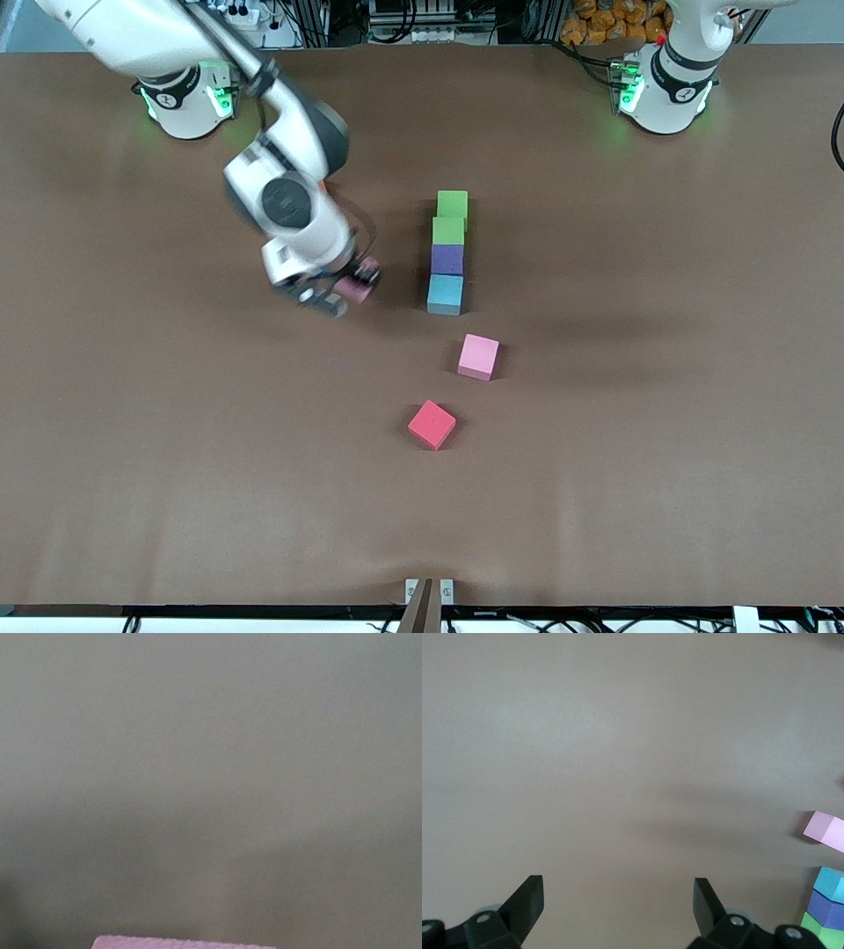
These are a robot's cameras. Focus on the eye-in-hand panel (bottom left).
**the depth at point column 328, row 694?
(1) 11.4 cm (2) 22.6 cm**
(2)

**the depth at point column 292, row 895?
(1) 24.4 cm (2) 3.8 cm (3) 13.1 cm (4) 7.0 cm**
(1)

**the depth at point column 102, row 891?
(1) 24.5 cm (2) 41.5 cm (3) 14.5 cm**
(1)

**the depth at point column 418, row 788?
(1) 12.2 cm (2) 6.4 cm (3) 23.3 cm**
(3)

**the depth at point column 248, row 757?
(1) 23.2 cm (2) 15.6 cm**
(1)

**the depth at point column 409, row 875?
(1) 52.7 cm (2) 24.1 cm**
(2)

